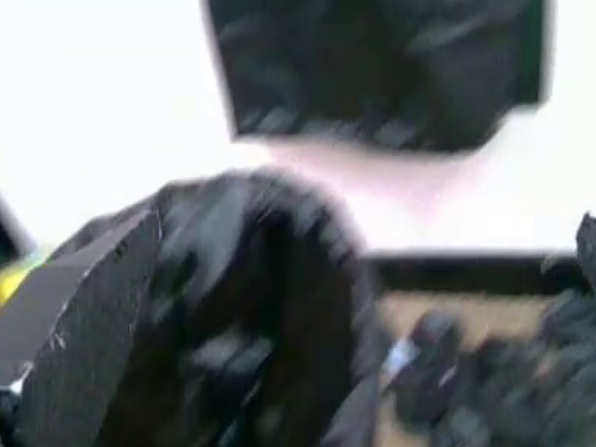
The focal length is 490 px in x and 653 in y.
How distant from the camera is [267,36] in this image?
1.498 ft

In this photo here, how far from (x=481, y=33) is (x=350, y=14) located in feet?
0.354

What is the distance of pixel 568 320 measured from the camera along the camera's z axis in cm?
52.0

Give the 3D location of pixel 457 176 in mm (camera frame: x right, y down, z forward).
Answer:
(171, -38, 519)

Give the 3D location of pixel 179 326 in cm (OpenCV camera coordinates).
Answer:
(-8.8, 5.7, 36.4)

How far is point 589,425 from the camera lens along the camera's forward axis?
453 mm

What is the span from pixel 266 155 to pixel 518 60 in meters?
0.289

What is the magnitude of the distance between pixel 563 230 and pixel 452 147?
18.2 cm

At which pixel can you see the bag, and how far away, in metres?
(243, 368), 0.377 metres

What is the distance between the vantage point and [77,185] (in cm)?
69.1

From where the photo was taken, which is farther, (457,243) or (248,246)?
(457,243)

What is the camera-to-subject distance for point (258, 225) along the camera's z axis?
35.8 cm

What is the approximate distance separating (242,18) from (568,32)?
0.292 m

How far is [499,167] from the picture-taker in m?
0.497

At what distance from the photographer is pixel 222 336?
37.2 cm

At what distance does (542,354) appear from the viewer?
511 mm
